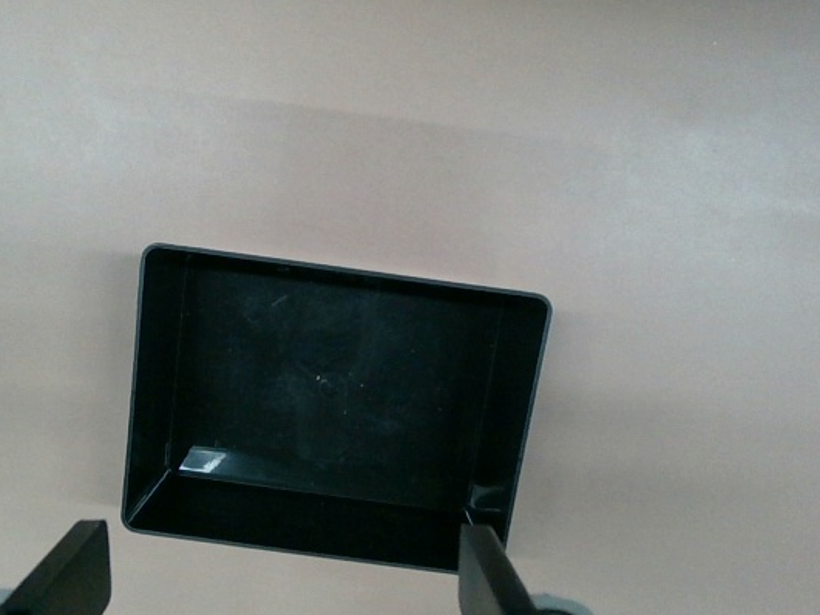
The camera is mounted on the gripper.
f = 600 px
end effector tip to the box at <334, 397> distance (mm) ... 411
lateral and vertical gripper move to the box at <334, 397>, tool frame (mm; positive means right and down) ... [19, 60]
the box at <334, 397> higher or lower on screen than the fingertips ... higher
